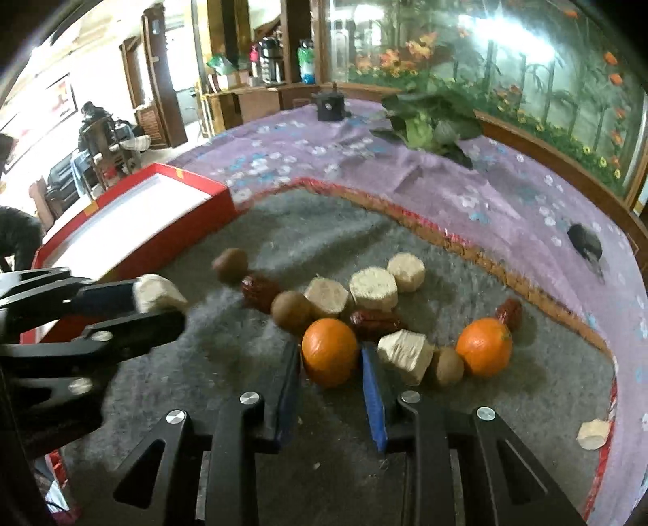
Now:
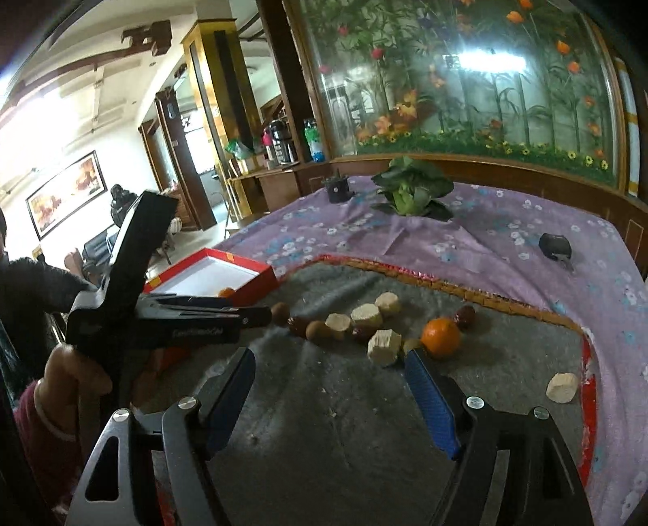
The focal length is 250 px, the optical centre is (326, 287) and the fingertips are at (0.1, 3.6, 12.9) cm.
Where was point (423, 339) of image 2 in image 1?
[463, 349]
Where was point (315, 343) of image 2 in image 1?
[287, 329]
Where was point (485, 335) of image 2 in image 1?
[529, 346]
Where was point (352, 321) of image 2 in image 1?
[351, 297]
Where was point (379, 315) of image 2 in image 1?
[396, 293]
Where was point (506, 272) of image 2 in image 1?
[546, 258]
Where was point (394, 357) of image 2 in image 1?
[418, 378]
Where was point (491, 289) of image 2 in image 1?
[532, 276]
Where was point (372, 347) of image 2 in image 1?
[387, 357]
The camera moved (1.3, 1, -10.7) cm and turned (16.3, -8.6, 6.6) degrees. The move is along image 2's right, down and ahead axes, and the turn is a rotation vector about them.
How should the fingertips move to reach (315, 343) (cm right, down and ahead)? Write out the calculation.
Same point in image 1: (287, 329)
Lens distortion: small
Corrected for the turn = (287, 329) rotated by (-16.3, 8.6, -6.6) degrees = (333, 410)
Disparity in y = 410 - 343 = 67 px
Pixels from centre = 410 - 287 = 123 px
Depth = (focal length * move down - pixels from centre * move ahead) / disparity = (250 * 1 - 123 * (-10.7)) / 67 = (250 - (-1316.1)) / 67 = 1566.1 / 67 = 23.4 cm
Right of the camera = (x - centre x) * depth / focal length = (315 - 326) * 23.4 / 250 = -1.0 cm
Down from the camera = (y - centre y) * depth / focal length = (343 - 287) * 23.4 / 250 = 5.2 cm
From the fingertips = (right, down, depth) - fingertips = (-1.0, 5.2, 23.4) - (0.1, 3.6, 12.9) = (-1.1, 1.6, 10.5) cm
If I closed now, would that point be between the fingertips? no
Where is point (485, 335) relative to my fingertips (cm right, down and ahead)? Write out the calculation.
Same point in image 1: (529, 346)
Lens distortion: too large to triangulate
Depth by eye: about 19.8 cm
Right of the camera: about 14.9 cm
Down from the camera: about 4.5 cm
From the fingertips = (right, down, depth) - fingertips = (14.9, 4.5, 19.8) - (0.1, 3.6, 12.9) = (14.8, 0.9, 6.9) cm
If I closed now, would that point be between the fingertips? no
